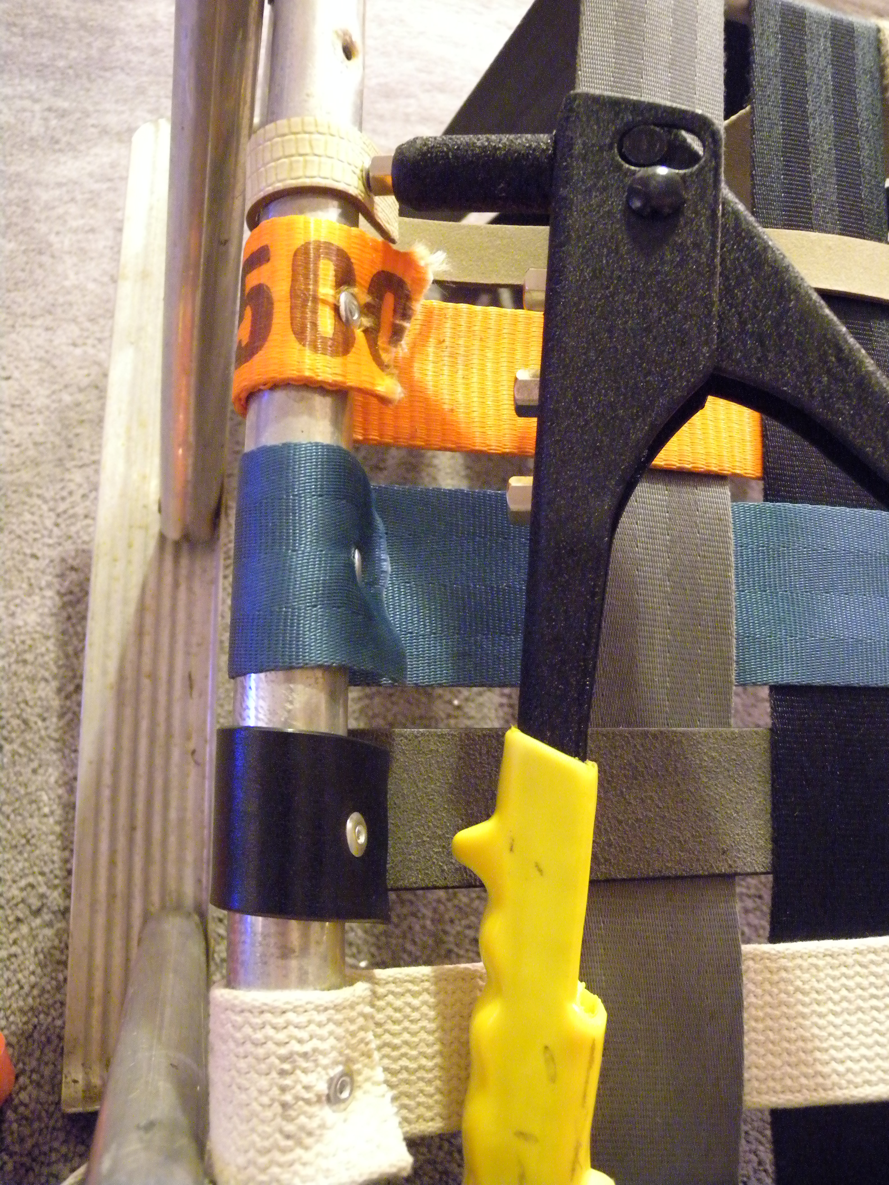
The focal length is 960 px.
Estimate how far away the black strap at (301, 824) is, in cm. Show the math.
Edge pixels: (300, 732), (300, 919)
True size: about 4.1 cm
Size in pixels = 919 - 732 = 187 px
Distance from the camera = focal length * true size / size in pixels = 960 * 4.1 / 187 = 21.0 cm
